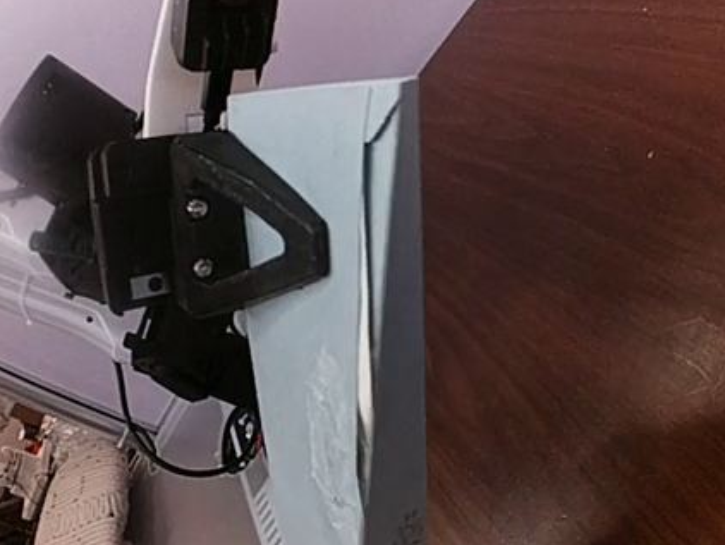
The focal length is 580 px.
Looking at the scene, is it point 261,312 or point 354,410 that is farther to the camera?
point 261,312

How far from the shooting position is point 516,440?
1.033 ft

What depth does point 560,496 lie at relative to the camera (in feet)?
0.902

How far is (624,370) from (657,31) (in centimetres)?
26.0

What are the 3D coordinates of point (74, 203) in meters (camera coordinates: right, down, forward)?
(-0.145, -0.035, 0.268)

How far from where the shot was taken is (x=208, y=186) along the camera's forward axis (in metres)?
0.192

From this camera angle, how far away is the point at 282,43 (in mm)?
626

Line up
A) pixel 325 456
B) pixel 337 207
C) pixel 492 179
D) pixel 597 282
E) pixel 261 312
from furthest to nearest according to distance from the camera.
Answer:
pixel 492 179
pixel 597 282
pixel 261 312
pixel 325 456
pixel 337 207

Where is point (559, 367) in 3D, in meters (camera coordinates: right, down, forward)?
(0.111, 0.053, 0.315)

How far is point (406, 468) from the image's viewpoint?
14.8cm

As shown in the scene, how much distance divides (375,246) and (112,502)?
26.98 inches

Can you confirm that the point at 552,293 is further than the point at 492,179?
No

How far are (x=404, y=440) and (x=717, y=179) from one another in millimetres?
250

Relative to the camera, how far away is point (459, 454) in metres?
0.344

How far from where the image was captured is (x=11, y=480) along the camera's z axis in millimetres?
1123

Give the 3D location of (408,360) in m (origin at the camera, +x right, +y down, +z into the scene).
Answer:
(0.011, 0.022, 0.142)

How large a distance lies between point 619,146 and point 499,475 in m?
0.223

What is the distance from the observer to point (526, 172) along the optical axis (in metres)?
0.416

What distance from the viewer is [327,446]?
17.3 centimetres

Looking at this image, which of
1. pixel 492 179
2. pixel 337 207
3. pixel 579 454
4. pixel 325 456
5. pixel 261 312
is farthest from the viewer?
pixel 492 179

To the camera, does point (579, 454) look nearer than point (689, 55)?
Yes

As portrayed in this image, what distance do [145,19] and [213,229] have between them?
484 millimetres

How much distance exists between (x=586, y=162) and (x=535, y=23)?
0.686 feet
